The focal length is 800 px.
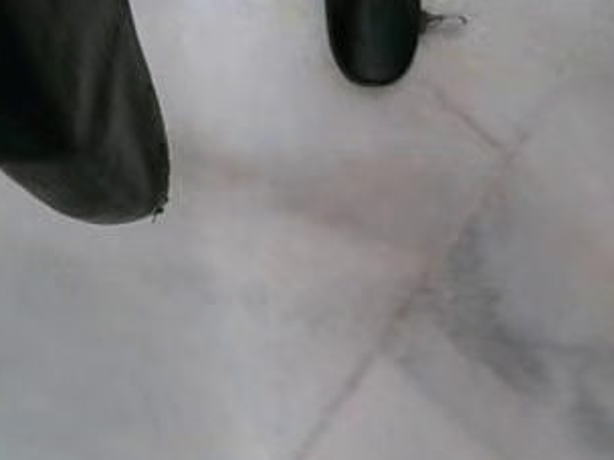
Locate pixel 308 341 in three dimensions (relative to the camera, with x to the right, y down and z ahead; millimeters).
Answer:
(1, 86, 623)

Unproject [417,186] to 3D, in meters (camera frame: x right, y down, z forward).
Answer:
(0.085, -0.034, 0.622)

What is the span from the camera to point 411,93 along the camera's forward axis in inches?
24.43

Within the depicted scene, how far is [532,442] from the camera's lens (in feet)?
2.043

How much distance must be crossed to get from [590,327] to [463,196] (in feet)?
0.481

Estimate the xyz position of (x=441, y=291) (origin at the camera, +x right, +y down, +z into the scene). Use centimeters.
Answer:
(10.5, 4.7, 62.5)

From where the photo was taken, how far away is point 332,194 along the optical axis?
2.040 ft

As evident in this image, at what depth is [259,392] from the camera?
0.624m

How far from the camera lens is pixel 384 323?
2.048 ft

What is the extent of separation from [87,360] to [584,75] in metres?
0.439

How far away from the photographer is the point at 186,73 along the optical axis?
62.1cm

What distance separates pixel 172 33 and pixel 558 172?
1.018 feet

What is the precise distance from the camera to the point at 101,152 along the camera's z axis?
0.084m

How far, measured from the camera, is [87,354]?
0.627m

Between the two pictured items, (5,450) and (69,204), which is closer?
(69,204)

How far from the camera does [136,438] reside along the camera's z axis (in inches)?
24.70

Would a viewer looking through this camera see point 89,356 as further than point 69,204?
Yes

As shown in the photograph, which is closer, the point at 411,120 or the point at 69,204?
the point at 69,204

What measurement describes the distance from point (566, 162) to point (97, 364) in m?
0.392

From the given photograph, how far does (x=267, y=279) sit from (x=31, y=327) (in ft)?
0.591

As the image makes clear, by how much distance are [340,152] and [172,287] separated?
16.3 cm
